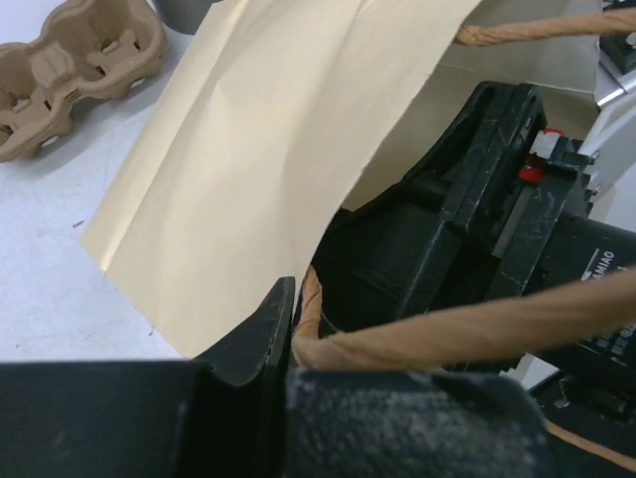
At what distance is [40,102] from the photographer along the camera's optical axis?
40.7cm

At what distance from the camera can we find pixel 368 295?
15.1 centimetres

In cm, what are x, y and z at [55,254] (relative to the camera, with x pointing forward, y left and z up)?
(38.6, 25.3, -1.5)

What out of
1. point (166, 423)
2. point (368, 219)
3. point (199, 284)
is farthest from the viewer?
point (199, 284)

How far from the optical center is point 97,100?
1.382 ft

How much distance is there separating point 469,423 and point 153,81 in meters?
0.470

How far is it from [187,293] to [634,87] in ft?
0.672

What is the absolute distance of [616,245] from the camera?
0.131 meters

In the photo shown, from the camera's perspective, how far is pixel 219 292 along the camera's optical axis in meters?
0.191

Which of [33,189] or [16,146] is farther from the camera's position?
[33,189]

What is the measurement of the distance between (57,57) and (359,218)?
37.2 centimetres

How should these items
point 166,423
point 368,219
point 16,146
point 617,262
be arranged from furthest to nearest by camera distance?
point 16,146 → point 368,219 → point 617,262 → point 166,423

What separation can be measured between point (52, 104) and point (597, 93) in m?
0.447

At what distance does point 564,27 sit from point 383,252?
0.312 feet

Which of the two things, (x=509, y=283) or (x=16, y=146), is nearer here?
(x=509, y=283)

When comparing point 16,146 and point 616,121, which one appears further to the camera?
point 16,146

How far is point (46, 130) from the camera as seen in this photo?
364mm

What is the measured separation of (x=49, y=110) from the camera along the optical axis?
0.405 meters

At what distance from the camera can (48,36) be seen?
38.1 cm

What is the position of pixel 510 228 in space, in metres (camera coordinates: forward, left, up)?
(0.142, -0.066, 0.004)

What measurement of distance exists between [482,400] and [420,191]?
0.117 m

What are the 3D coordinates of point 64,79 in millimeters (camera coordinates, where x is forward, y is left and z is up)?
(373, 236, 148)

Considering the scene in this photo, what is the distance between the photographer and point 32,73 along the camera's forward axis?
0.394 m
